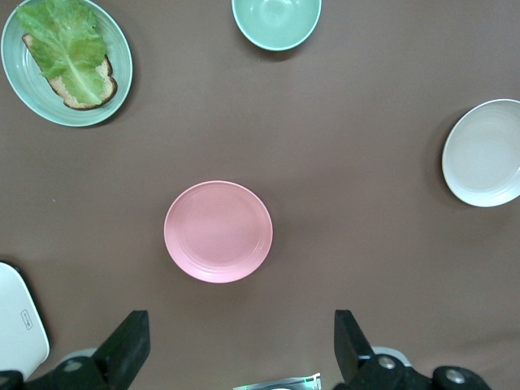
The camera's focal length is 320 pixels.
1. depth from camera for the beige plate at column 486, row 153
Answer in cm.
Close to 58.8 cm.
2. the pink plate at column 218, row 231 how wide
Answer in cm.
I'd say 19.9 cm.
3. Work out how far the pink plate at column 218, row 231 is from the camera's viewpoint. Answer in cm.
I'd say 60.1 cm.
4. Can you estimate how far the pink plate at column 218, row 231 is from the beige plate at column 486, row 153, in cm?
Close to 52.8 cm.
